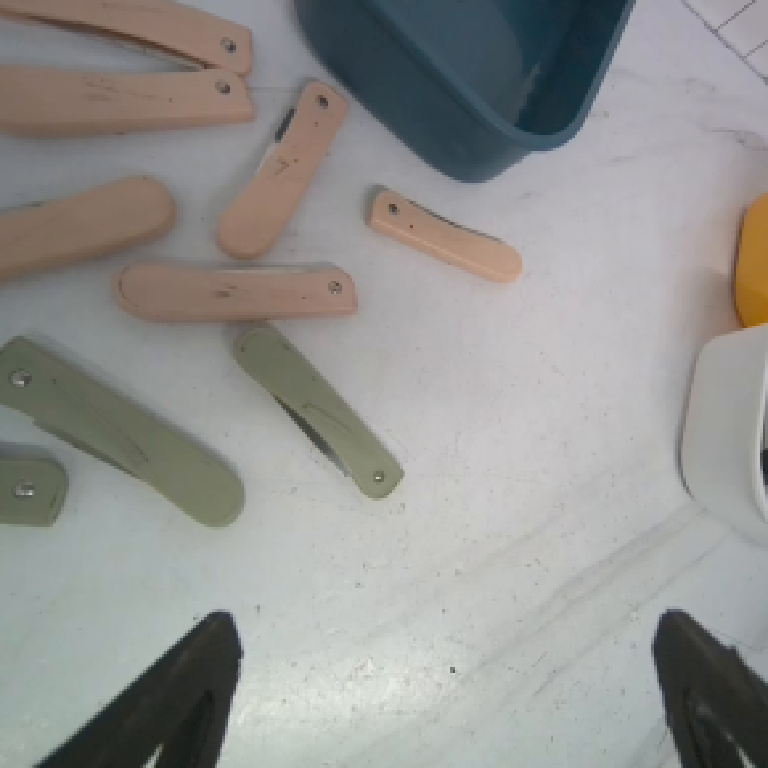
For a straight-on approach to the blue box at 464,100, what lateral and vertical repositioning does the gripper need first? Right by 1.3 centimeters; up by 10.7 centimeters
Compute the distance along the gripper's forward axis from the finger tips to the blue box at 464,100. About 16.1 centimeters
